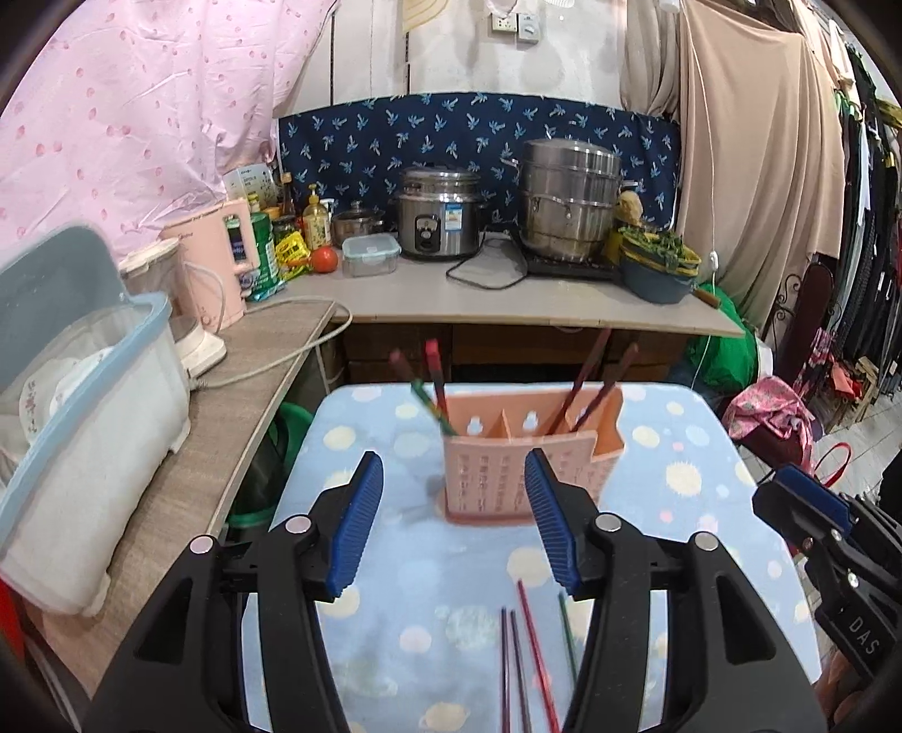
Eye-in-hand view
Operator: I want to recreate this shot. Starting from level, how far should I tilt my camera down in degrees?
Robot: 36
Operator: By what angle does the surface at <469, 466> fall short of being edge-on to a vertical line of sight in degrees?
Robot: 1
